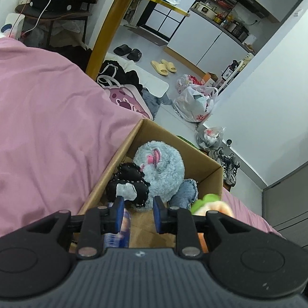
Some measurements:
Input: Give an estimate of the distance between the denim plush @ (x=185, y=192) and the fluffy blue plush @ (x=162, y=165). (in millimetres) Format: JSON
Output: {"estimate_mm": 59}
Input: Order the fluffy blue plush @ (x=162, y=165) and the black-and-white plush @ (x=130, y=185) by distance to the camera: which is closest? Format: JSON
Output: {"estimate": "black-and-white plush"}
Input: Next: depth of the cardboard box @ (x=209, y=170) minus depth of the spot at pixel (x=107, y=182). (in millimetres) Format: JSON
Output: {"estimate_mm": 84}
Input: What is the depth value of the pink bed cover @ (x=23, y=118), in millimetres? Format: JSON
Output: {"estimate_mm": 238}
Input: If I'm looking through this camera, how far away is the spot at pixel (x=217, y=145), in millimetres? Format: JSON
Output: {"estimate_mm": 1169}
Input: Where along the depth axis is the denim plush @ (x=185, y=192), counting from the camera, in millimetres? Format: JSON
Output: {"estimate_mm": 261}
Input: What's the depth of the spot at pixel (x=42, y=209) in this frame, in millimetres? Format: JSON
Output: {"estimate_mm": 193}
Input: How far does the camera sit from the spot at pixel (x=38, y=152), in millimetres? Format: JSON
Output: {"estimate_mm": 229}
